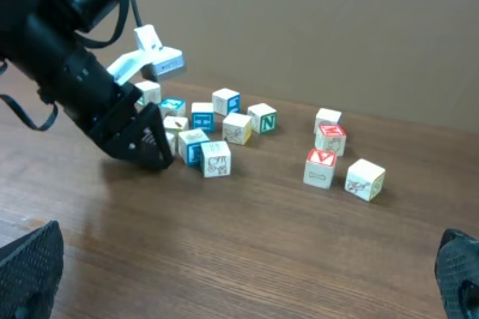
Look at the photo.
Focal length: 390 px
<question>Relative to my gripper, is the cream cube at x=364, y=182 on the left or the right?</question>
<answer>right</answer>
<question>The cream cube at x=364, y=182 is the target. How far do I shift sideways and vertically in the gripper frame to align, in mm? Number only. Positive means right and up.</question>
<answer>[121, -176]</answer>
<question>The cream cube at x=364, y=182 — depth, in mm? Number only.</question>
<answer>415</answer>
